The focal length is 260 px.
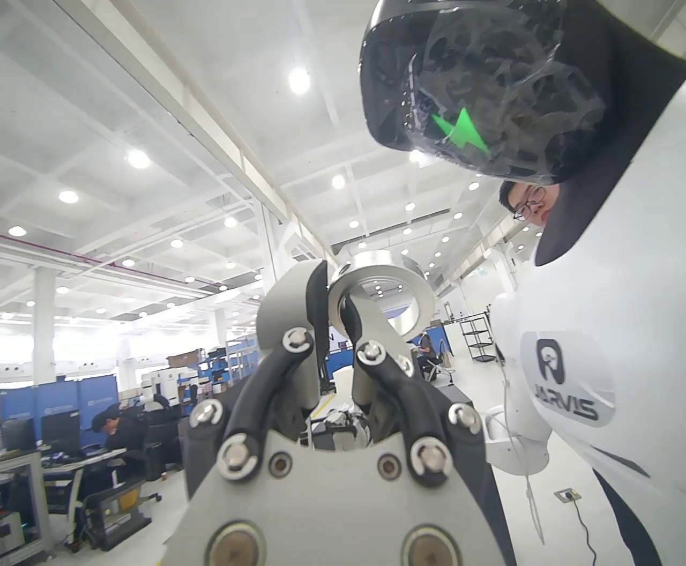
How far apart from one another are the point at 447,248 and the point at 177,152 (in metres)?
6.729

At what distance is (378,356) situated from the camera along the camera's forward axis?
0.084m

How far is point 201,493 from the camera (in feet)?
0.179

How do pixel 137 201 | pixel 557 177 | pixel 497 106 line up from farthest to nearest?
pixel 137 201 → pixel 557 177 → pixel 497 106

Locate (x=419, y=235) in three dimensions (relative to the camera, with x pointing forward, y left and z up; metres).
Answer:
(7.084, -2.355, 1.427)

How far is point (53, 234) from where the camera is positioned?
170.22 inches

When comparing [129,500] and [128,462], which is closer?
[129,500]

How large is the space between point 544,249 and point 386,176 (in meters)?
5.549

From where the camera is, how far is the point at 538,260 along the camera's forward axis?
223mm

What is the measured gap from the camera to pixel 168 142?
3442 mm

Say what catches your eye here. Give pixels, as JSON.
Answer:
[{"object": "large silver metal ring", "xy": [381, 301]}]

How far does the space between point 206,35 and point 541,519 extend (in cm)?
501.1

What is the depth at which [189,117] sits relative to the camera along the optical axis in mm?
2859

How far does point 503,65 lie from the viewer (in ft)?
0.553

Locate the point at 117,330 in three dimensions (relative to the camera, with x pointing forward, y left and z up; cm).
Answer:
(641.8, 565.3, -113.9)

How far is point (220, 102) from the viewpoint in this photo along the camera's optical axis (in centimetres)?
325.6

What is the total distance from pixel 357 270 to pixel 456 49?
195 mm

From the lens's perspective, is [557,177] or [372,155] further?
[372,155]
